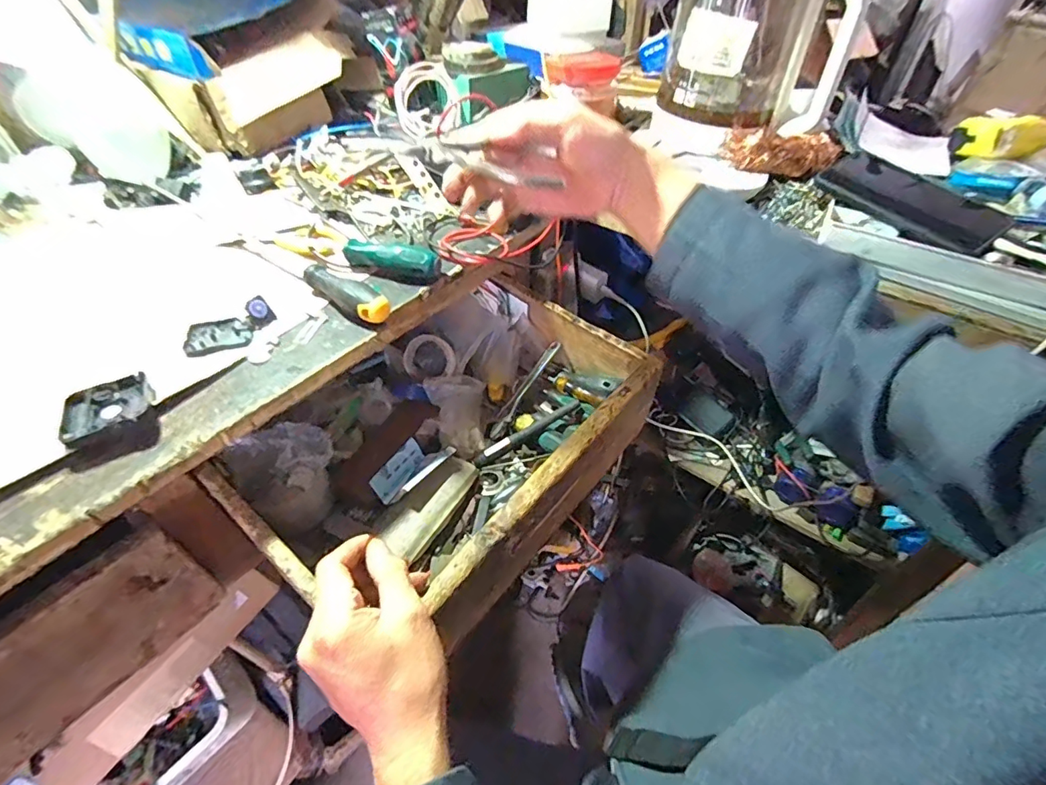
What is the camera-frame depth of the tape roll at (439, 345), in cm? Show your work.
Edge pixels: (401, 357), (456, 357)
Real size parallel to the image plane: about 6.6 cm
Size in pixels = 456 - 401 = 55 px
Focal length: about 510 px
Depth = focal length * real size / size in pixels = 510 * 6.6 / 55 = 61.2 cm
